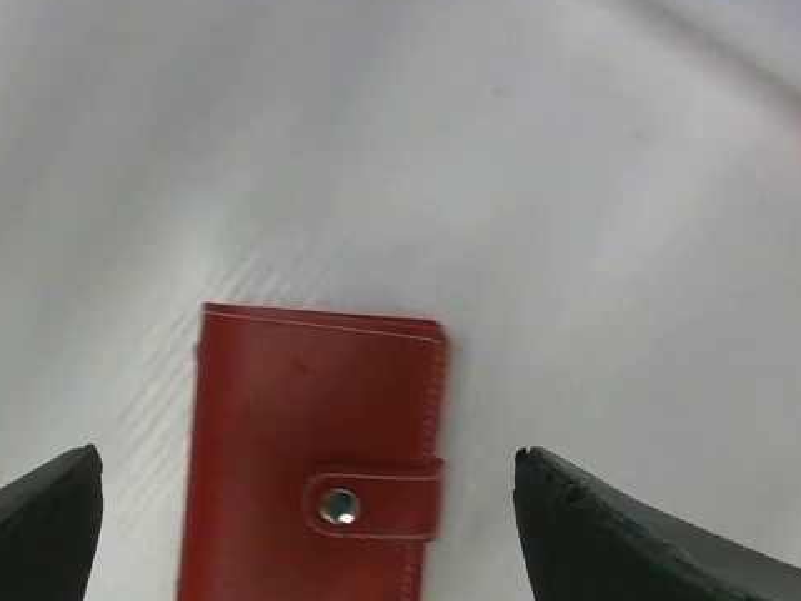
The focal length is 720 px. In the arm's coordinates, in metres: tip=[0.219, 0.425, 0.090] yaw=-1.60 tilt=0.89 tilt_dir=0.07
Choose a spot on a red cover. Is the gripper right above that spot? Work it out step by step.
Red cover: at (318, 398)
Where the gripper would land: (329, 440)
Offset right in the image: about -0.002 m
Offset up in the image: about 0.012 m
Image right, in the arm's axes = (cos(yaw), sin(yaw)) = (cos(-1.60), sin(-1.60)) = (-0.029, -1.000)
Image up, in the arm's axes = (-sin(yaw), cos(yaw)) = (1.000, -0.029)
Move = offset right * image right + offset up * image up = -0.002 * (-0.029, -1.000) + 0.012 * (1.000, -0.029) = (0.012, 0.002) m
Goal = tip + move = (0.219, 0.425) + (0.012, 0.002) = (0.231, 0.427) m
Length of the move = sqrt(0.012^2 + 0.002^2) = 0.012 m
Lined up (within 0.02 m)? 0.012 < 0.02, so yes
